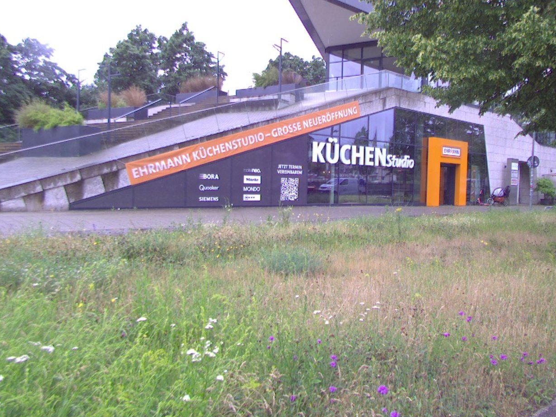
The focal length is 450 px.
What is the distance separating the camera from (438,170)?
86.4 feet

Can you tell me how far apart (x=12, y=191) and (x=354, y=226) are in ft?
35.5

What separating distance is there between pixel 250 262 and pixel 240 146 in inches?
509

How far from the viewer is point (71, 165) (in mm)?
16007

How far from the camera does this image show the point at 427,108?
2591cm

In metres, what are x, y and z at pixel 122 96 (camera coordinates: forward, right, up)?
(25.15, -8.54, 5.98)

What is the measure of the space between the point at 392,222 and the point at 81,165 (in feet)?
35.3

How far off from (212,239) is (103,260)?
2.64 metres

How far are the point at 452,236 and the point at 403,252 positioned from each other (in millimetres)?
2847

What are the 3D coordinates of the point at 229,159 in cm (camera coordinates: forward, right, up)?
(1869, -200, 197)

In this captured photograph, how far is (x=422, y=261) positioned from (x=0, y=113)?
3922 centimetres

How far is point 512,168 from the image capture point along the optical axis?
31.7 metres

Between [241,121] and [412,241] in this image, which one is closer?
[412,241]

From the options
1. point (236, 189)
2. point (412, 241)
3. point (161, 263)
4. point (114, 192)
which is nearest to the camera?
point (161, 263)

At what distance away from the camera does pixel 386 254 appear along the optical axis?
25.0 feet

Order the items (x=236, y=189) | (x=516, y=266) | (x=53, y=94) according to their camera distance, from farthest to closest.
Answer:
(x=53, y=94) > (x=236, y=189) > (x=516, y=266)

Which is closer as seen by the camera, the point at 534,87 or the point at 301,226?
the point at 534,87

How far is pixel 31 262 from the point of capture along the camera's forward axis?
5.45 meters

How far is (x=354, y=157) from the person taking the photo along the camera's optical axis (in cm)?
2243

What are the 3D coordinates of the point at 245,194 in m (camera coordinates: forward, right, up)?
(19.25, -1.39, 0.56)

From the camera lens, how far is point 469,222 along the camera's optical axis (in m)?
12.8

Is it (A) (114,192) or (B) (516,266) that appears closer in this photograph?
(B) (516,266)

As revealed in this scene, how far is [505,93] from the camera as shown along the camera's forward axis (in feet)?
30.4
